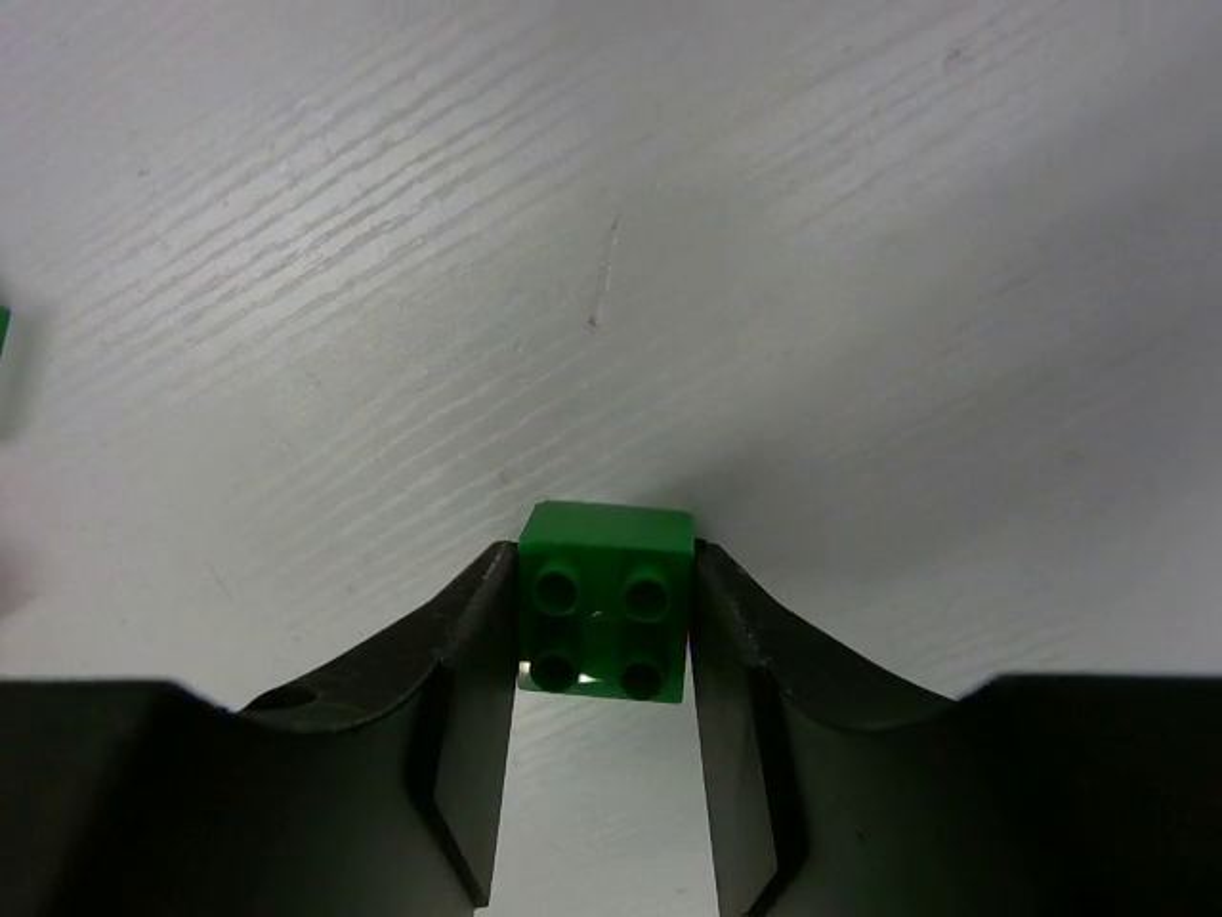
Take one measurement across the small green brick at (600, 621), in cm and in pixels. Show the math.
Actual size ≈ 3.4 cm
Edges: (595, 694), (610, 507)
Size in the image = √((610 − 595)² + (694 − 507)²) = 188 px
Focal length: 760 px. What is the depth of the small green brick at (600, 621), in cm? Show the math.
Depth = focal length × actual size ÷ size in the image = 760 × 3.4 ÷ 188 = 13.7 cm
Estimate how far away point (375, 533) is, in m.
0.156
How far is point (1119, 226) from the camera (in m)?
0.126
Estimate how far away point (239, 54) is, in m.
0.134
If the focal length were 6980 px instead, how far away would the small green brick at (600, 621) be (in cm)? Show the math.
Depth = focal length × actual size ÷ size in the image = 6980 × 3.4 ÷ 188 = 126.2 cm
